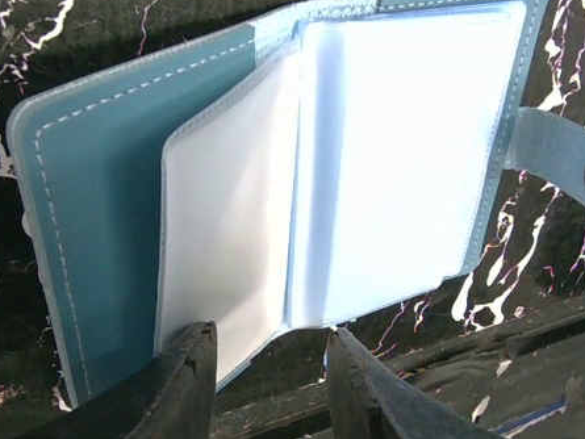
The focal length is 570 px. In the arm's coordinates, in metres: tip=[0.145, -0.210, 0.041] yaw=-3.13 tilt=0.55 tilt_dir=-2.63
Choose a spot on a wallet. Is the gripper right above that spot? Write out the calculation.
Wallet: pixel (258, 172)
Spot straight below the gripper: (240, 300)
Offset right in the picture ≈ 0.007 m
Offset up in the picture ≈ 0.037 m
Picture right, in the arm's axes = (cos(yaw), sin(yaw)) = (cos(-3.13), sin(-3.13)) = (-1.000, -0.012)
Picture up, in the arm's axes = (-sin(yaw), cos(yaw)) = (0.012, -1.000)
Move = offset right × picture right + offset up × picture up = 0.007 × (-1.000, -0.012) + 0.037 × (0.012, -1.000) = (-0.007, -0.037) m
Goal = tip + move = (0.145, -0.210) + (-0.007, -0.037) = (0.138, -0.247) m
Distance to move = √((-0.007)² + (-0.037)²) = 0.038 m
Lined up (within 0.02 m)? 0.038 ≥ 0.02, so no
